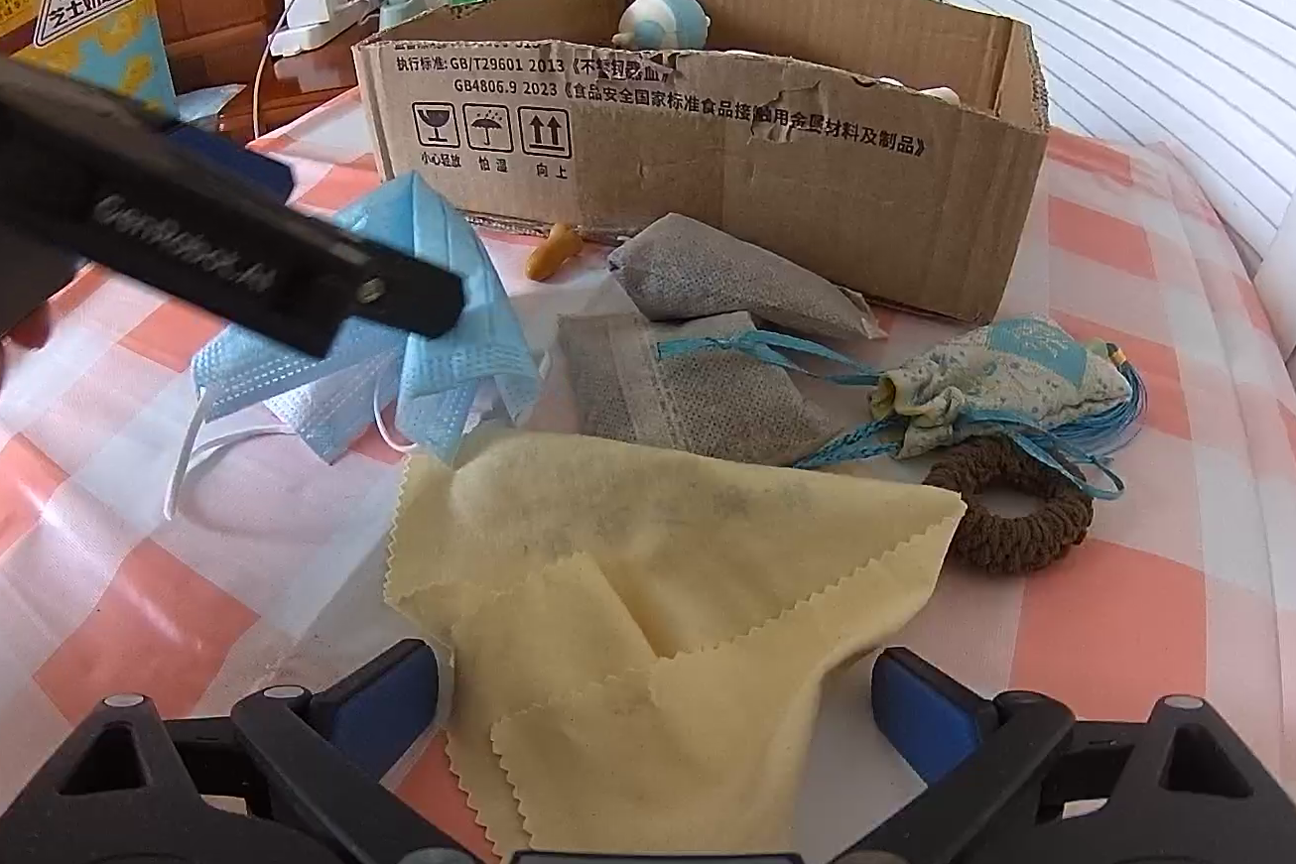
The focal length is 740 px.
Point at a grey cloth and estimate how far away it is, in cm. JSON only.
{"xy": [679, 270], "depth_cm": 20.1}
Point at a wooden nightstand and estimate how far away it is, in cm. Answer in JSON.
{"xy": [298, 82], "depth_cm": 59.1}
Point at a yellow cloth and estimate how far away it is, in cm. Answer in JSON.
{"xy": [569, 565], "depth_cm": 15.3}
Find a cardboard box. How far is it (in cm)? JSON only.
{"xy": [778, 136], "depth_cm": 20.6}
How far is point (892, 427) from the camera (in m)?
0.198
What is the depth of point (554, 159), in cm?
24.0
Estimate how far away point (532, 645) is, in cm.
14.5
